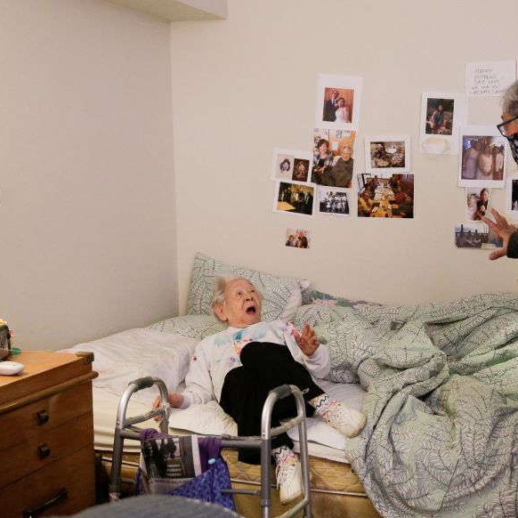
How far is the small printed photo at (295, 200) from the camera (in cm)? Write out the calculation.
Edges: (277, 196), (313, 200)
Physical size ≈ 17.7 cm
Apparent size = sqrt((313 - 277)^2 + (200 - 196)^2) = 36 px
Focal length ≈ 790 px
Distance from the camera = focal length * physical size / apparent size = 790 * 17.7 / 36 = 388.4 cm
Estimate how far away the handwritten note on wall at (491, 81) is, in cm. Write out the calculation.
Edges: (465, 77), (516, 77)
Physical size ≈ 22.2 cm
Apparent size = 516 - 465 = 51 px
Distance from the camera = focal length * physical size / apparent size = 790 * 22.2 / 51 = 343.9 cm
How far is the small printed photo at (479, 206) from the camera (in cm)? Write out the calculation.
Edges: (477, 188), (477, 221)
Physical size ≈ 14.9 cm
Apparent size = 221 - 188 = 33 px
Distance from the camera = focal length * physical size / apparent size = 790 * 14.9 / 33 = 356.7 cm
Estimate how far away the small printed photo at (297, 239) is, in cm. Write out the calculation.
Edges: (285, 239), (310, 239)
Physical size ≈ 11.8 cm
Apparent size = 310 - 285 = 25 px
Distance from the camera = focal length * physical size / apparent size = 790 * 11.8 / 25 = 372.9 cm
